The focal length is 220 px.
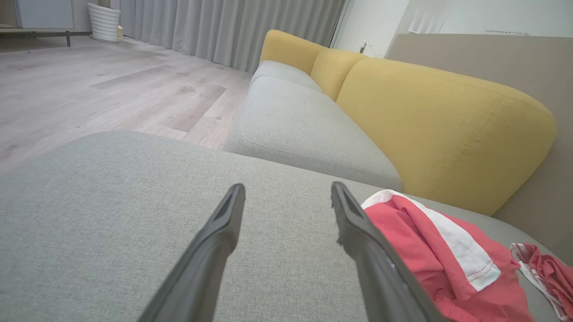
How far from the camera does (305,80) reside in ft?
6.137

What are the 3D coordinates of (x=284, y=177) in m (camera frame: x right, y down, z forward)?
(-0.004, 0.013, 0.394)

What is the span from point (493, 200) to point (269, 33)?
2.696 metres

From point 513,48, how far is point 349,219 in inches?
46.71

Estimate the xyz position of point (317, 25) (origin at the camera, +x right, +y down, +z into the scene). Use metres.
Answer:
(0.458, -2.177, 3.233)

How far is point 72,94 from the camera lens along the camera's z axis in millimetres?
1187

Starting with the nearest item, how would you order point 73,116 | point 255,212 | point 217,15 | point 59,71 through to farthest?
point 255,212
point 73,116
point 59,71
point 217,15

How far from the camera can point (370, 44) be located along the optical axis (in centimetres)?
197.0

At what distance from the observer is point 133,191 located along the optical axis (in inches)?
10.38

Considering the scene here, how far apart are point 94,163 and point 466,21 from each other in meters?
1.952

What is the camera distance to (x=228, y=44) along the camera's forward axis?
3246 mm

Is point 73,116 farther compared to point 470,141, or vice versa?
point 73,116

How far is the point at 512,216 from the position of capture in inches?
26.38

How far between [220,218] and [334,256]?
215mm

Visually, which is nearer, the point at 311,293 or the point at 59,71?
the point at 311,293

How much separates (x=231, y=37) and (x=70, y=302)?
374.7 cm

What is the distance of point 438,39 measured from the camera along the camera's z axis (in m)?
1.182

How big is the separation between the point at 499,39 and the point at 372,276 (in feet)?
4.164

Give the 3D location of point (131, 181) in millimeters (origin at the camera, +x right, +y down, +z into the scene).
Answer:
(-199, 14, 277)

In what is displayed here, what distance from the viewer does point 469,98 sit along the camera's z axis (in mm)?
601

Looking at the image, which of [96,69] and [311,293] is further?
[96,69]

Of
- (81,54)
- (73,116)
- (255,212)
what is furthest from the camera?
(81,54)

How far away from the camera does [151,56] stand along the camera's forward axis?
8.112ft
